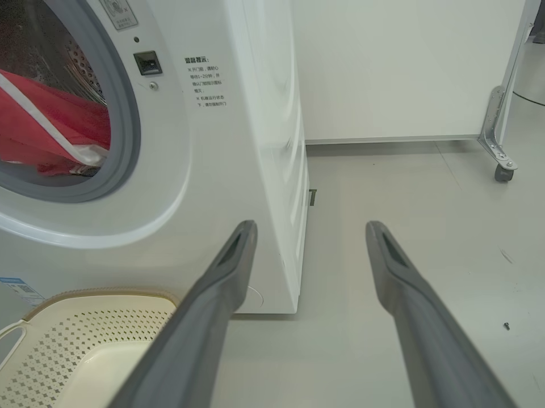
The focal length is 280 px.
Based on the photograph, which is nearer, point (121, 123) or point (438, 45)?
point (121, 123)

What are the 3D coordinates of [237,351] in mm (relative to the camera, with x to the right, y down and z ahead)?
(-66, 275, 514)

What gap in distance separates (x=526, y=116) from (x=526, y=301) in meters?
0.986

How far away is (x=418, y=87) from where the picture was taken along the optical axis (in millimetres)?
800

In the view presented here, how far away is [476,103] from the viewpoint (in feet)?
2.611

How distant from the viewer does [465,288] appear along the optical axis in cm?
53.1

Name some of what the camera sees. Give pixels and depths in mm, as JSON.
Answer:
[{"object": "blue label", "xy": [16, 286], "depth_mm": 575}]

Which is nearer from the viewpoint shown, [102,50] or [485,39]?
[102,50]

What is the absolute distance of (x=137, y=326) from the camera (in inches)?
20.78

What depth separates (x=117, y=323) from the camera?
529 millimetres

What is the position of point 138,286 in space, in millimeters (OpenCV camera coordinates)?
(-237, 146, 511)

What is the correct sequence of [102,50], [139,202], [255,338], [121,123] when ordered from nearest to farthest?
[102,50] → [121,123] → [139,202] → [255,338]

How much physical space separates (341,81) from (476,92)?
39.7 centimetres

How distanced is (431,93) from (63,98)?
0.867 m

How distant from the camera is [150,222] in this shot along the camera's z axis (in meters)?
0.428

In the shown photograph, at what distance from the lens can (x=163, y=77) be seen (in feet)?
0.986

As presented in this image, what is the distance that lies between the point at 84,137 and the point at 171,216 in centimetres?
14.6

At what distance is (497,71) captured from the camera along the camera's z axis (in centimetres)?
73.3
